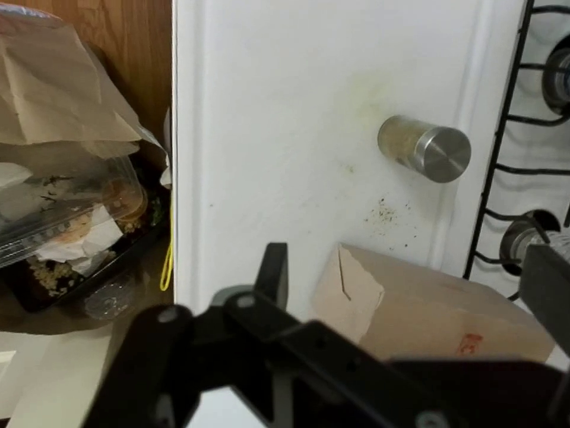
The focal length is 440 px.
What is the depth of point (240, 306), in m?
0.113
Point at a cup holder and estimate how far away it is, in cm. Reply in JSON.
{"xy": [442, 302], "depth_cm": 37.1}
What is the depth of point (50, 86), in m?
0.493
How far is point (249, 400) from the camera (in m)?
0.111
